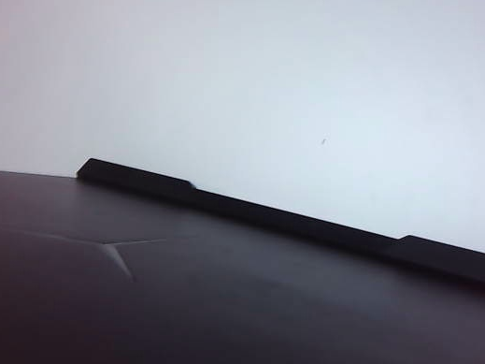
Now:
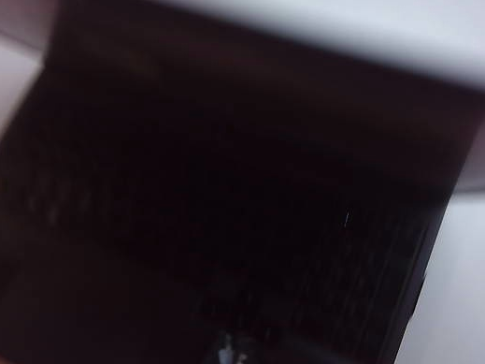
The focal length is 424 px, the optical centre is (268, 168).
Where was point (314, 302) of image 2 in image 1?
out of view
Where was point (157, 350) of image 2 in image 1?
out of view
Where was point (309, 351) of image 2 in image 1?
out of view
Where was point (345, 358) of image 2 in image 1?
out of view
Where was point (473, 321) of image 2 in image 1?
out of view
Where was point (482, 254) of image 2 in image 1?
out of view
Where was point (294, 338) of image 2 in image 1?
out of view
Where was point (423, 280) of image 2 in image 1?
out of view
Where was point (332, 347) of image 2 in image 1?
out of view
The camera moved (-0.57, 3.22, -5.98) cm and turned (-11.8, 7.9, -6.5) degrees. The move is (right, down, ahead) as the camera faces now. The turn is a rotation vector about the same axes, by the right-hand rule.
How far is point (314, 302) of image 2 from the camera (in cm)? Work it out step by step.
Match in image 1: out of view, so can't triangulate
Depth ≈ 29.4 cm
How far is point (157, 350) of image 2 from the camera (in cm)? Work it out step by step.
Match in image 1: out of view, so can't triangulate
Depth ≈ 30.1 cm
